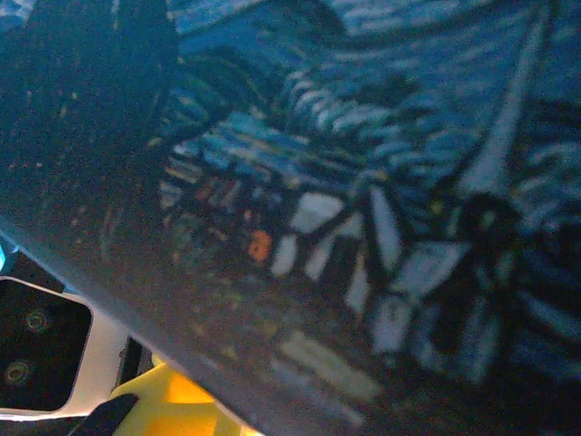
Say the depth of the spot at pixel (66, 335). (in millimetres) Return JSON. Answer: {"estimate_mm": 141}
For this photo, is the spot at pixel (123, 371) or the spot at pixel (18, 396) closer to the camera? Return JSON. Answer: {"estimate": "spot at pixel (18, 396)"}
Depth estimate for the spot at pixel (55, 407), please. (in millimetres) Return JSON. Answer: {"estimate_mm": 141}
